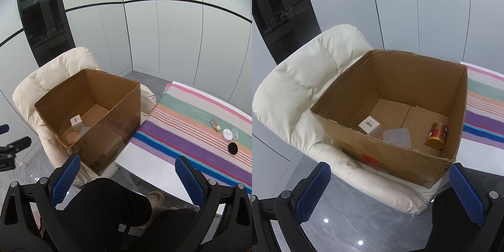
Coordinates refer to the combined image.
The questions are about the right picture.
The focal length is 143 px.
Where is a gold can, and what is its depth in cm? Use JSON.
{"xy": [437, 135], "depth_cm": 38.9}
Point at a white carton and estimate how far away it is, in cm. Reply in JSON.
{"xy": [370, 125], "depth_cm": 43.9}
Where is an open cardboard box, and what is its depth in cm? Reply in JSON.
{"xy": [399, 161], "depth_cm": 26.3}
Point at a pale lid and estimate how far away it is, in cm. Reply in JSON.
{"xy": [397, 137], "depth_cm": 42.1}
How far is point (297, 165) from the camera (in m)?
0.889
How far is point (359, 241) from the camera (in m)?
0.581
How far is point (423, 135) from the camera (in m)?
0.451
